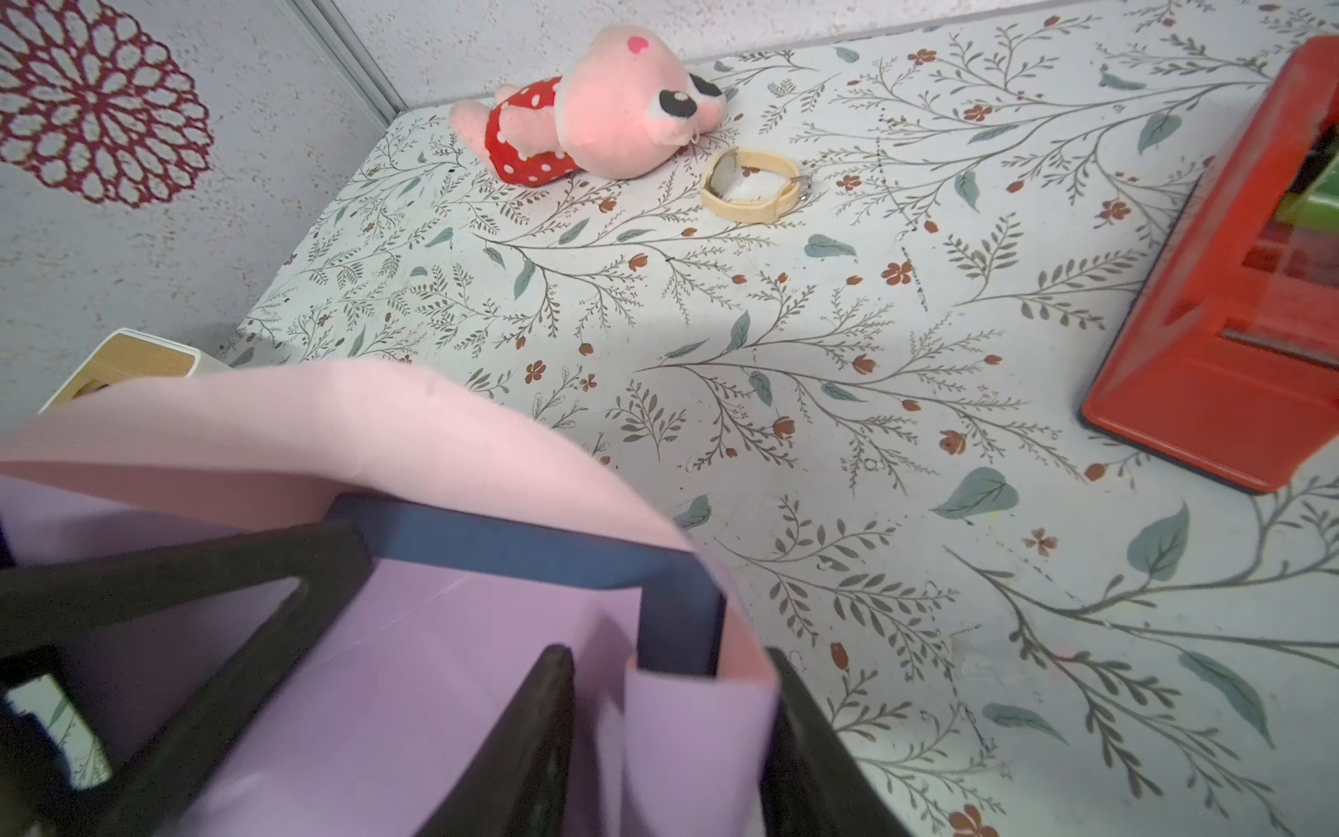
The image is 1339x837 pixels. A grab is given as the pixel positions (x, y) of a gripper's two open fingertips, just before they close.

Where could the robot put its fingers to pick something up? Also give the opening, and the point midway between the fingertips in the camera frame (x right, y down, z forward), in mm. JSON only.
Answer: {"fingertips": [[691, 215], [817, 178]], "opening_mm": 86, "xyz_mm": [59, -135, 323]}

